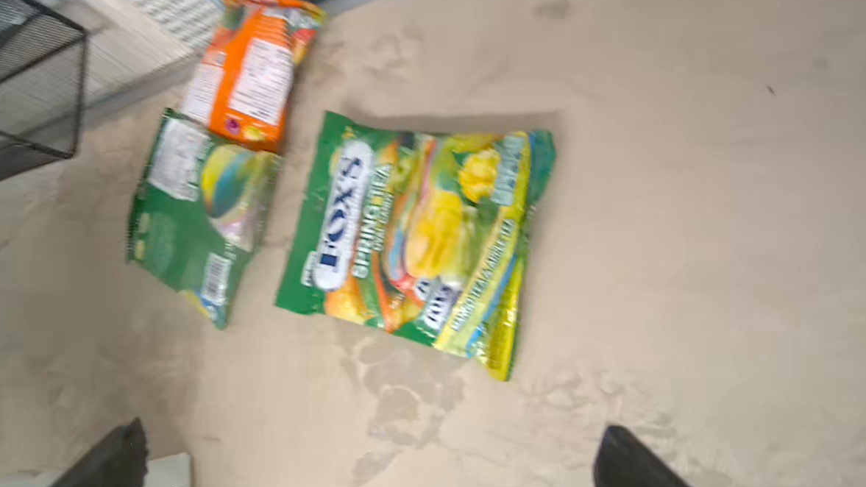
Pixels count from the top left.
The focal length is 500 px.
(1) Suppose this picture is shown in an ordinary, unmirrored preview. Does the yellow packet seen at (416, 238) appear on the right or left side of the orange packet seen at (255, 71)?
Solution: right
(2) If the image is read out row by row starting from the top, is the yellow packet seen at (416, 238) reached after the orange packet seen at (255, 71)?
Solution: yes
(3) In a pixel editor, which arrow, left or right, would you hold to drag a marker placed on the yellow packet seen at (416, 238) over to the green packet seen at (205, 217)?
Solution: left
